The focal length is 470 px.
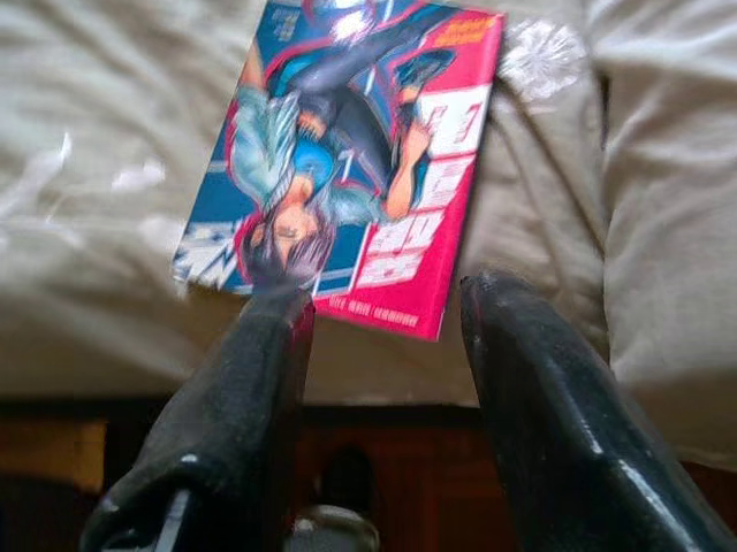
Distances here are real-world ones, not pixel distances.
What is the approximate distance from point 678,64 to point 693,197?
0.210 ft

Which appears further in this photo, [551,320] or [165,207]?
[165,207]

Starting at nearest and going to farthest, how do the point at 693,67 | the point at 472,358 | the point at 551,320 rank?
the point at 551,320 < the point at 472,358 < the point at 693,67

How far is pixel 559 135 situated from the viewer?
273 mm

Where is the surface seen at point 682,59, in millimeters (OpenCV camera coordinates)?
(149, -101, 214)

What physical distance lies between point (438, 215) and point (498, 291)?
18.3 cm

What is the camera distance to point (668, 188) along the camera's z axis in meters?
0.22

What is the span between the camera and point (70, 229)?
10.81 inches

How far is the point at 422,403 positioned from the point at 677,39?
0.803 feet

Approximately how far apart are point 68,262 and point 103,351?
5.9 centimetres

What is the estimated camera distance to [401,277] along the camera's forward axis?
0.847 ft

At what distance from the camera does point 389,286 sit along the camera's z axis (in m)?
0.26

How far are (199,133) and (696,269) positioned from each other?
27.9 cm

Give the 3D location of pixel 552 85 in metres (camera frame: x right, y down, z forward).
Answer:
(0.114, -0.114, 0.277)

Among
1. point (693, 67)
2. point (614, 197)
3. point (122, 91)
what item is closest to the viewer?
point (693, 67)

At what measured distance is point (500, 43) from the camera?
0.29 metres

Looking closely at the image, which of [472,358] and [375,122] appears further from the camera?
[375,122]

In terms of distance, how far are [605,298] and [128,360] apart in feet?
0.94

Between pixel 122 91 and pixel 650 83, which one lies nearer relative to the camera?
pixel 650 83

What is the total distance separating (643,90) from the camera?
229mm

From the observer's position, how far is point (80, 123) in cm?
29.0

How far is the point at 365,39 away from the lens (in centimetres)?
29.1

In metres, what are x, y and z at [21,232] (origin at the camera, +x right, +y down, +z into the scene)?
(-0.207, -0.024, 0.276)
